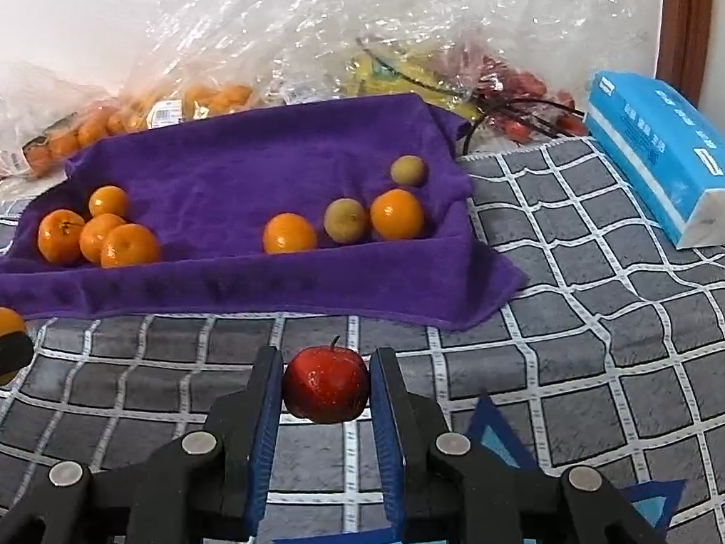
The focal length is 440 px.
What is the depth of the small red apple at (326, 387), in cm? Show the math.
Actual span ≈ 2.2 cm
Edges: (312, 347), (339, 423)
Span in the image = √((339 − 312)² + (423 − 347)²) = 81 px
Depth = focal length × actual span / span in the image = 440 × 2.2 / 81 = 12.0 cm
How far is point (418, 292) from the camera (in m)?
0.23
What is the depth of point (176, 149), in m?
0.40
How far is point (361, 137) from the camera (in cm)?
38.3
